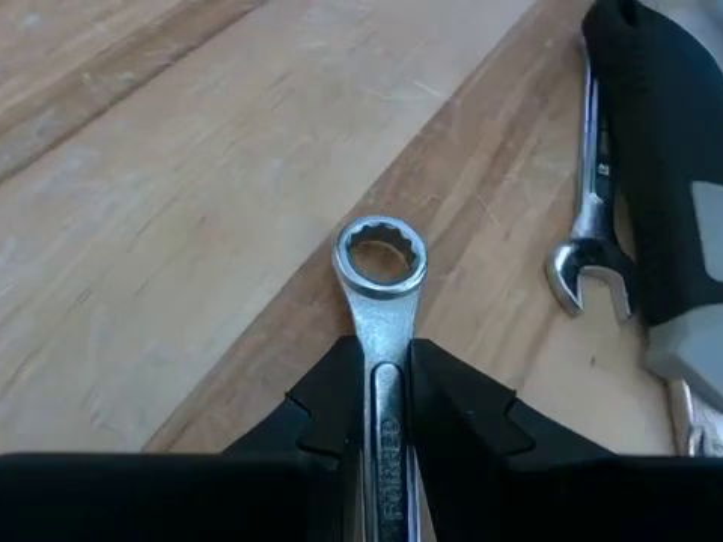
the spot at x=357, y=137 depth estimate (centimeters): 14
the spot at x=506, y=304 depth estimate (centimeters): 13
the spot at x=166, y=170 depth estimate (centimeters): 12
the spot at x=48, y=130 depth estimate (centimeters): 12
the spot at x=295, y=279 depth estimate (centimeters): 12
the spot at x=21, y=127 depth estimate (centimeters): 12
